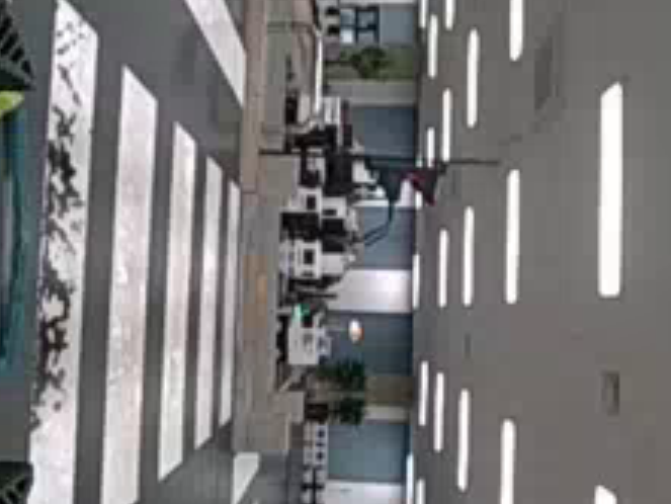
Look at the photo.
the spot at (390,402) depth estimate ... 14.31 m
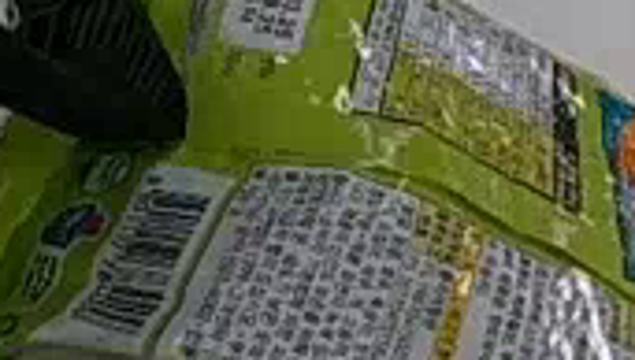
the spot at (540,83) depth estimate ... 0.21 m
